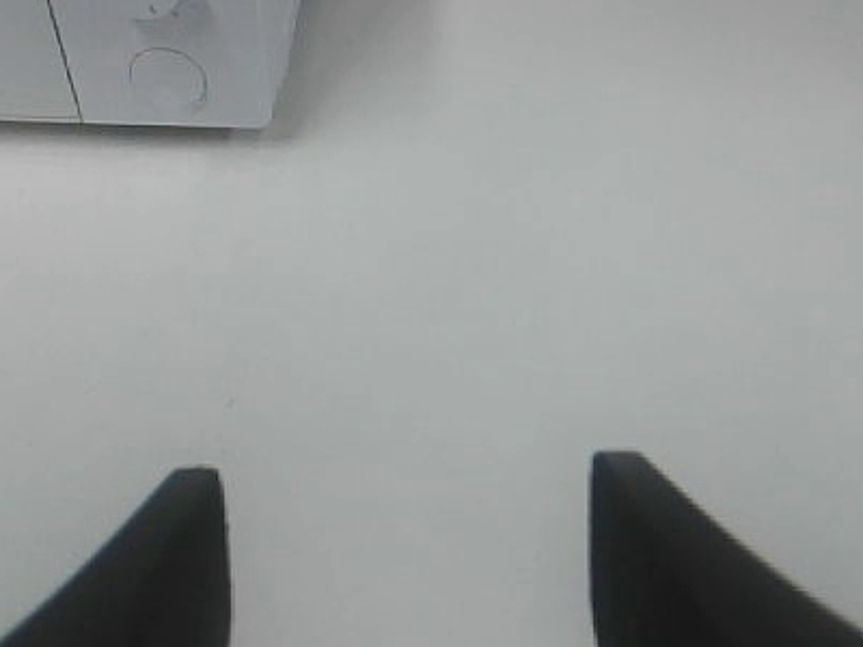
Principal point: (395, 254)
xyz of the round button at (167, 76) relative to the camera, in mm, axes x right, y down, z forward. -106, -81, 499
